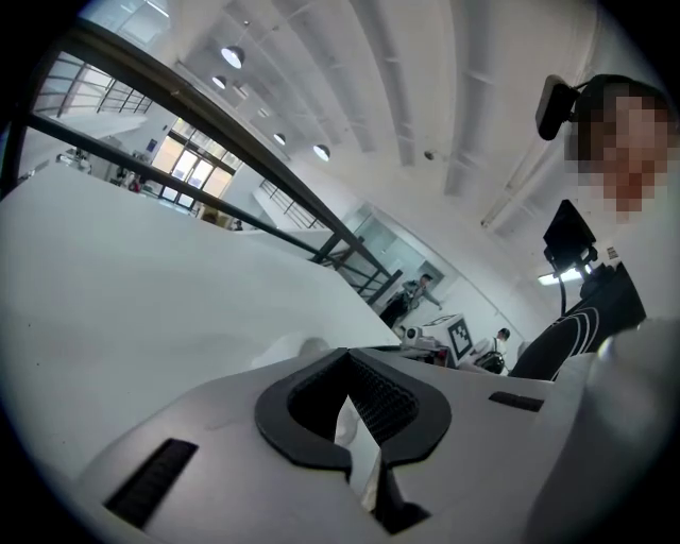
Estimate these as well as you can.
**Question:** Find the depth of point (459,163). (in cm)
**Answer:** 271.5

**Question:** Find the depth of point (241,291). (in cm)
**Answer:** 30.0

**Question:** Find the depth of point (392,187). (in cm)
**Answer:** 446.2

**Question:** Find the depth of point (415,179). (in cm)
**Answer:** 418.8

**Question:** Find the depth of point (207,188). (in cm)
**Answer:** 493.0

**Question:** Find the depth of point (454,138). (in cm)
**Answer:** 212.2

